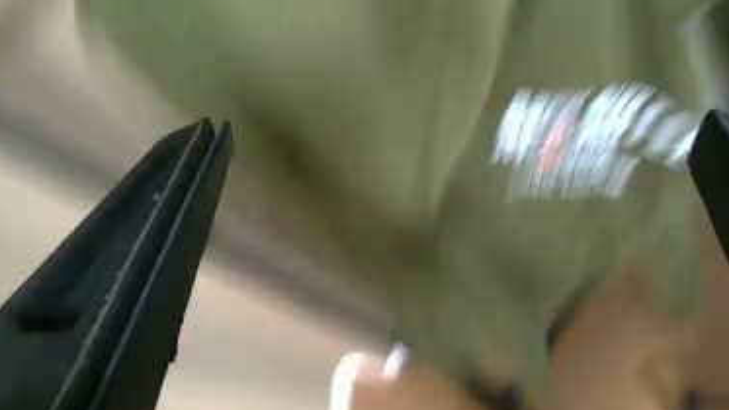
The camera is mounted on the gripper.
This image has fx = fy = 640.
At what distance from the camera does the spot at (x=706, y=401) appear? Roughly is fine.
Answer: 40 inches from the camera.
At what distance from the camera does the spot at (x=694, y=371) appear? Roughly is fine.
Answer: 41 inches from the camera.
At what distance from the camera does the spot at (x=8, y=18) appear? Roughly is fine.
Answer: 24 inches from the camera.
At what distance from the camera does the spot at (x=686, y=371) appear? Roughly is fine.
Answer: 42 inches from the camera.
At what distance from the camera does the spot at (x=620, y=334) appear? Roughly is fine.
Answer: 45 inches from the camera.
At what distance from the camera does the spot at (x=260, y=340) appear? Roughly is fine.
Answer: 44 inches from the camera.
